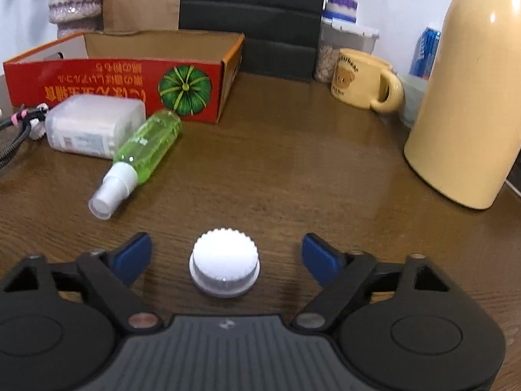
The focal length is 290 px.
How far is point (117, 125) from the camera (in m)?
0.228
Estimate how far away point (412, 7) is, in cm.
45.2
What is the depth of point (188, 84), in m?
0.292
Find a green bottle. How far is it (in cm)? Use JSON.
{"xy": [139, 156], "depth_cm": 20.8}
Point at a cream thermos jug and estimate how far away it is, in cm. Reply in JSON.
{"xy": [471, 127], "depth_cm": 19.7}
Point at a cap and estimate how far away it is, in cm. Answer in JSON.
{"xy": [224, 262], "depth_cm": 15.0}
